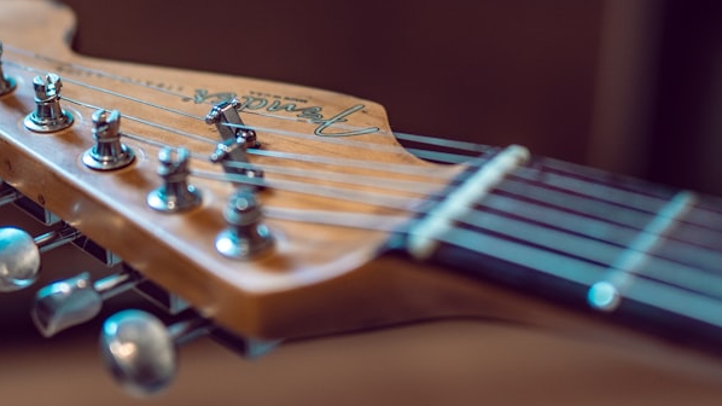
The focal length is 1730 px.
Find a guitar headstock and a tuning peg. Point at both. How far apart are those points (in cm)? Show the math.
Guitar headstock: at (167, 161), depth ~ 42.0 cm
Tuning peg: at (77, 300), depth ~ 39.9 cm
Gap in the image plane ~ 3.5 cm
Depth gap = 42.0 - 39.9 = 2.1 cm
Straight-line distance = sqrt(gap in the image plane**2 + depth gap**2) = sqrt(3.5**2 + 2.1**2) = 4.1 cm
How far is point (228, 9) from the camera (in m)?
0.90
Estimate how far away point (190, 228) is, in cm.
41.6
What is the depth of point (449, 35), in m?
0.95
